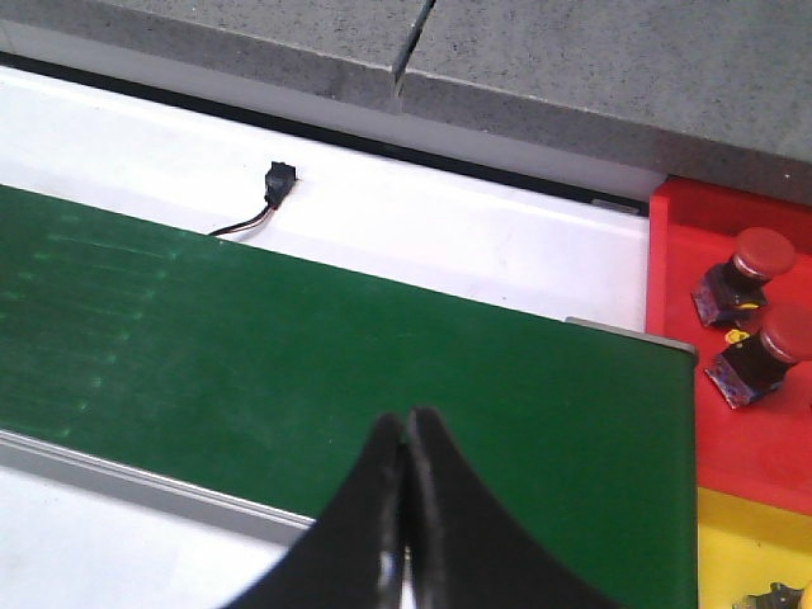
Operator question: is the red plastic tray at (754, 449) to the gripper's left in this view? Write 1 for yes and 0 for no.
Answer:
0
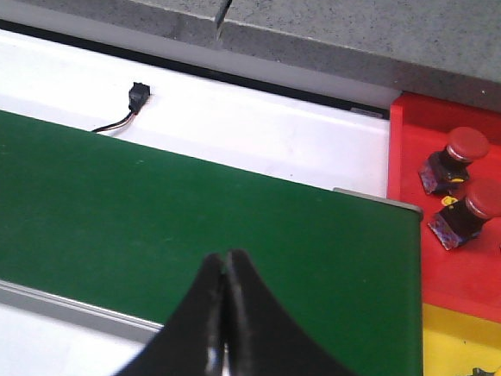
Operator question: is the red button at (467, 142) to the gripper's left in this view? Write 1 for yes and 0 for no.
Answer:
0
